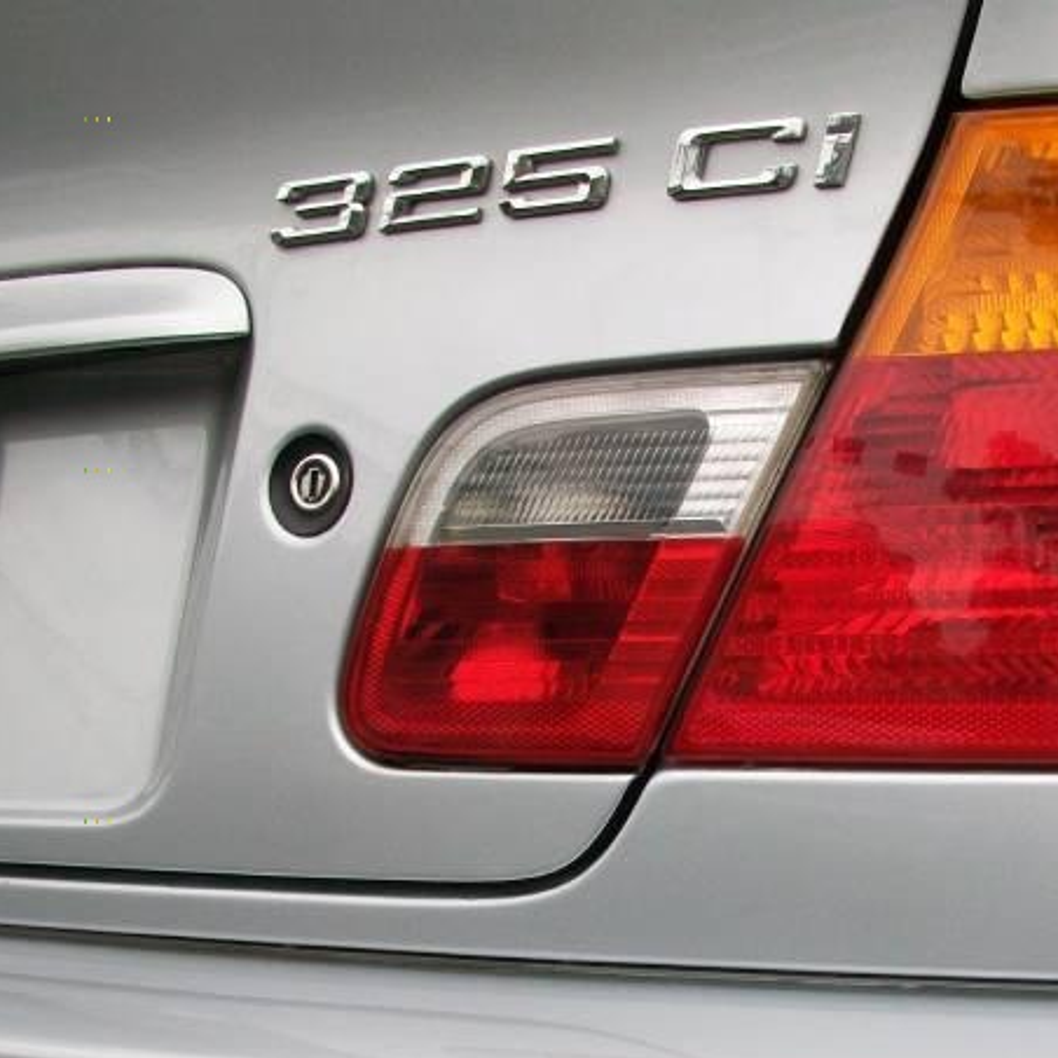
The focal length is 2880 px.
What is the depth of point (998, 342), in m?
0.935
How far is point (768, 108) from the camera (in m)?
0.945
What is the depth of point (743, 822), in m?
0.948
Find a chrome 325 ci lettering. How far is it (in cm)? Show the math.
Pixel: (555, 181)
Endpoints: (275, 232), (853, 141)
Size in pixels = √((853 - 275)² + (232 - 141)²) = 585 px
Actual size ≈ 20.0 cm
Distance from the camera = focal length × actual size / size in pixels = 2880 × 20.0 / 585 = 98.5 cm
